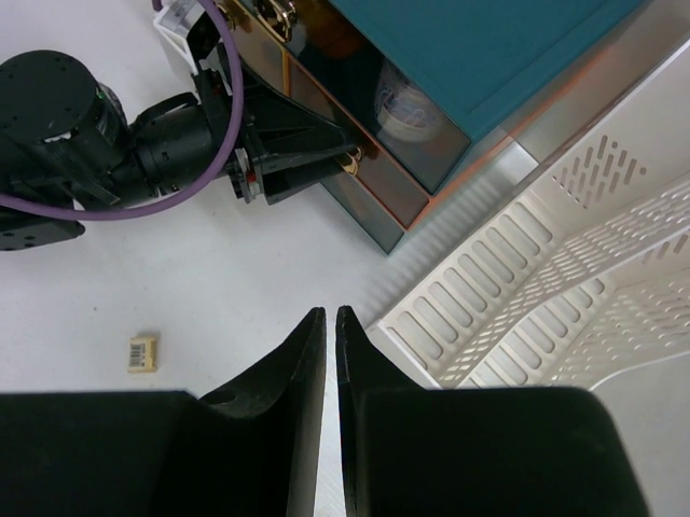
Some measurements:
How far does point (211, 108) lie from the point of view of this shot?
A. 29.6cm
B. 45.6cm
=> A
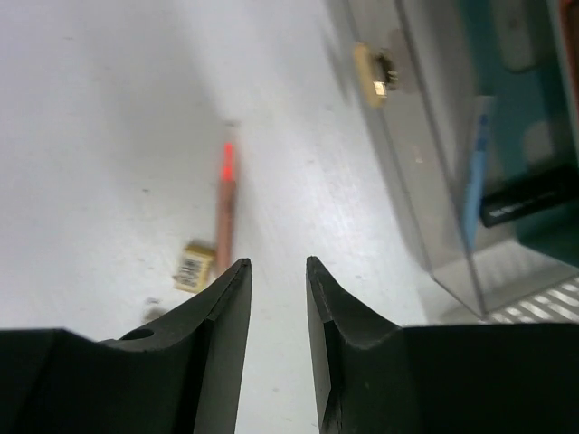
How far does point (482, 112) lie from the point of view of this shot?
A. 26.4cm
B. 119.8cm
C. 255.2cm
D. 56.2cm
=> A
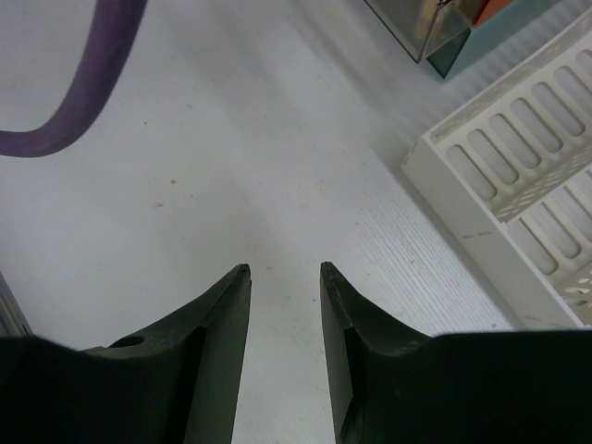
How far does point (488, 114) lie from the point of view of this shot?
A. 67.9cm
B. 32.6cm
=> B
